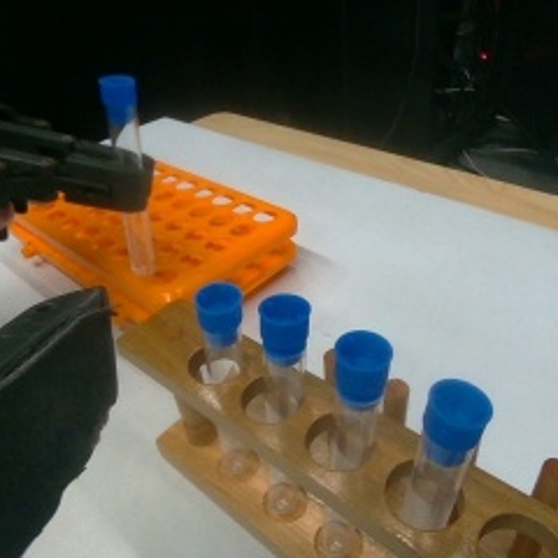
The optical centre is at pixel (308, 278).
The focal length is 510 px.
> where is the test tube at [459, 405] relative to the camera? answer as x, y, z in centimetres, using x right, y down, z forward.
(4.0, 3.4, 13.4)
